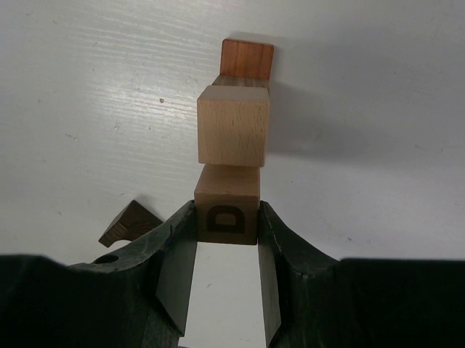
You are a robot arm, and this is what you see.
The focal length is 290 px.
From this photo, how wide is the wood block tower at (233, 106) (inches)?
1.2 inches
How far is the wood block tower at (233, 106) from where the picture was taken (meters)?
0.117 meters
